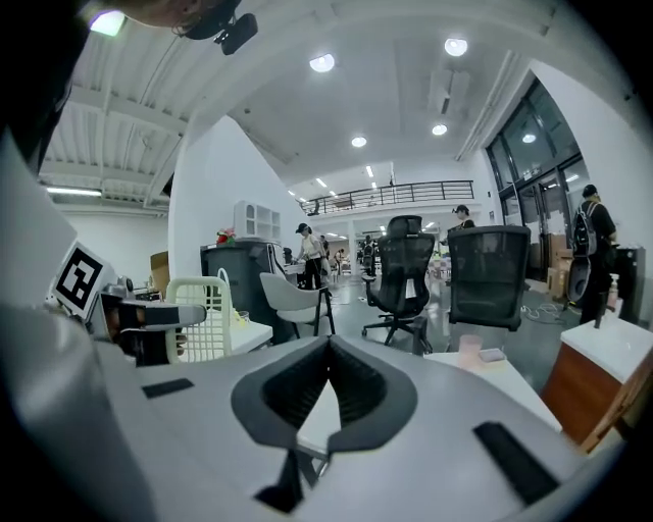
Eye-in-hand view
The range from the camera to point (335,190) is 7.05 m.
Point (235,171) and point (335,190) sit about 5.45 m from each other.
From the lens, point (235,171) is about 2.31 m away.
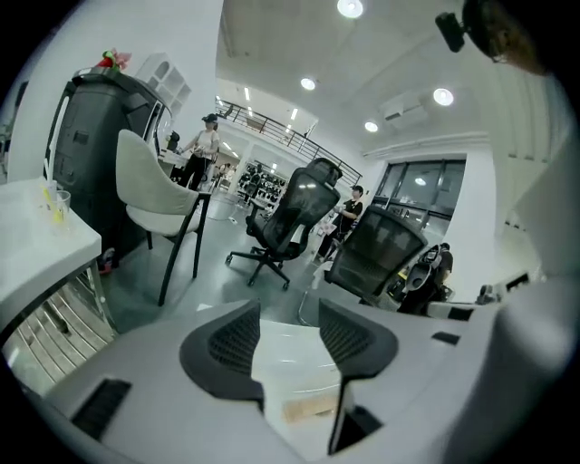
The range from the camera to point (179,140) is 2.00 m.
Point (260,284) and point (276,229) sit about 0.53 m from each other.
From the lens, point (276,229) is about 1.06 m away.
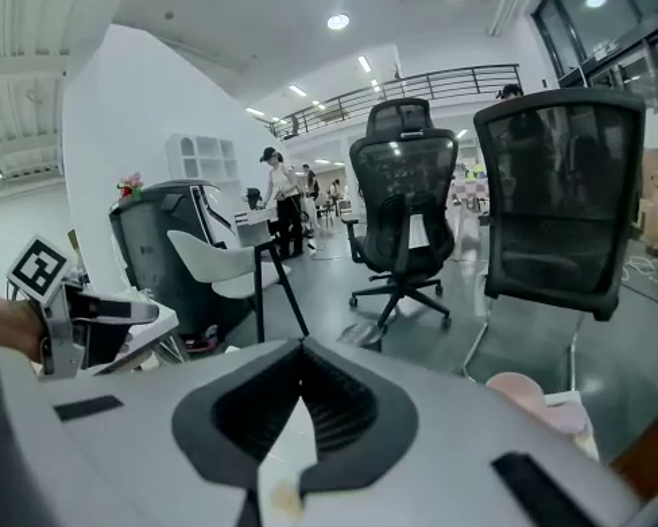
The range from the camera to point (422,262) is 0.97 m.
Point (386,313) and point (233,235) sit about 1.20 m from each other.
From the lens, point (326,140) is about 5.34 m away.
